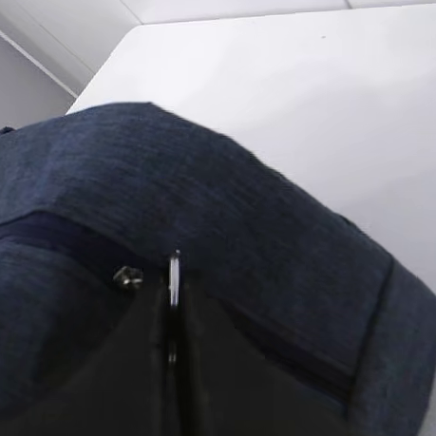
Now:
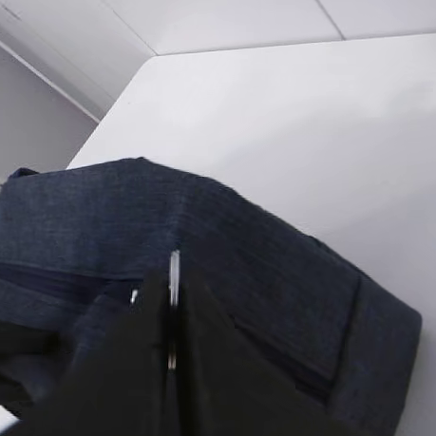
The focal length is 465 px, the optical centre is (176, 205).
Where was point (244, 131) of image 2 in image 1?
[239, 105]
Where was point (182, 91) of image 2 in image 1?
[170, 63]
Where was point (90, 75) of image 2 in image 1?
[70, 46]
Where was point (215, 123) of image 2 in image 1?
[206, 96]
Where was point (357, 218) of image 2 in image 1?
[368, 198]
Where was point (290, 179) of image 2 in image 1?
[291, 156]
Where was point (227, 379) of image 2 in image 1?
on the gripper
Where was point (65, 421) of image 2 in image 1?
on the gripper
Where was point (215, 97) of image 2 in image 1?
[206, 69]
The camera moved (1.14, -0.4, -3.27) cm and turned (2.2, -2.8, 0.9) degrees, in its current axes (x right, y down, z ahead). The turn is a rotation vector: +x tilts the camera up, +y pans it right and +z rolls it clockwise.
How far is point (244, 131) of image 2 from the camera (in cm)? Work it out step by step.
Same point in image 1: (239, 105)
Lens distortion: small
Corrected for the turn = (239, 105) rotated by (-2.2, 2.8, -0.9) degrees = (260, 122)
Disparity in x = 260 - 244 = 16 px
Pixels from centre = 260 - 176 = 84 px
Depth = (focal length × move right - pixels from centre × move ahead) / disparity = (465 × 1.14 - 84 × (-3.27)) / 16 = (530.1 - (-274.68)) / 16 = 804.78 / 16 = 50.3 cm
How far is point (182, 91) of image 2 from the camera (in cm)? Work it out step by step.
Same point in image 1: (170, 63)
Lens distortion: small
Corrected for the turn = (170, 63) rotated by (-2.2, 2.8, -0.9) degrees = (191, 82)
Disparity in x = 191 - 182 = 9 px, too small to triangulate
Estimated depth ≈ 68.7 cm
